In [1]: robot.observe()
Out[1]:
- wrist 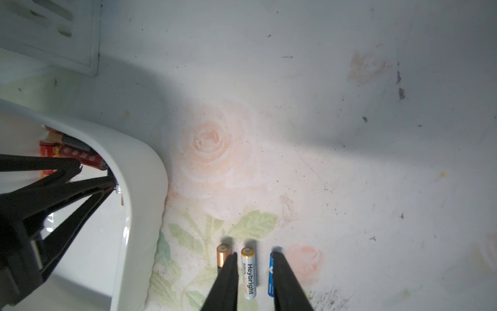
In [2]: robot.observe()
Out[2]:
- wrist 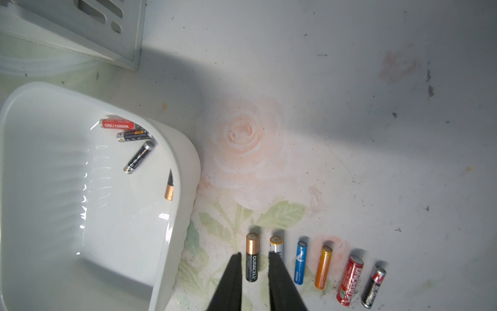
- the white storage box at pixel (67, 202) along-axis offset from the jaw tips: 96 mm
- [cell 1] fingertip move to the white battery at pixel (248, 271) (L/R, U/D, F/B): Left 2 mm, down 86 mm, forward 48 mm
